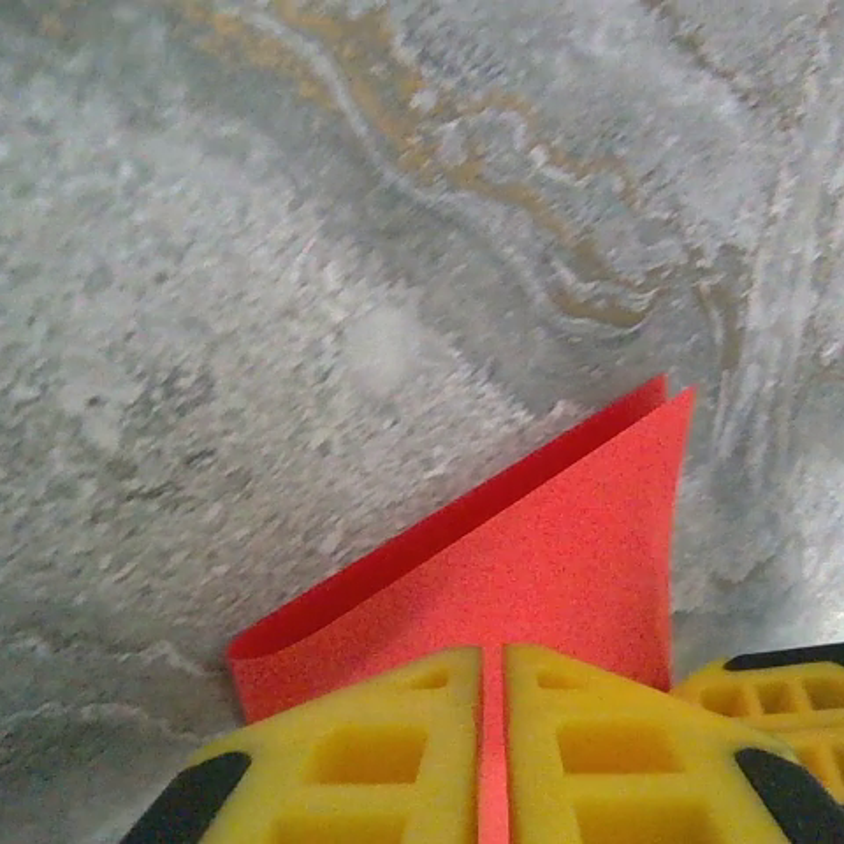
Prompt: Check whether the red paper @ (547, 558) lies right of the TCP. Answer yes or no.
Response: Yes

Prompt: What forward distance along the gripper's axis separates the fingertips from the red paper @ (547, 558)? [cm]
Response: 3.6 cm

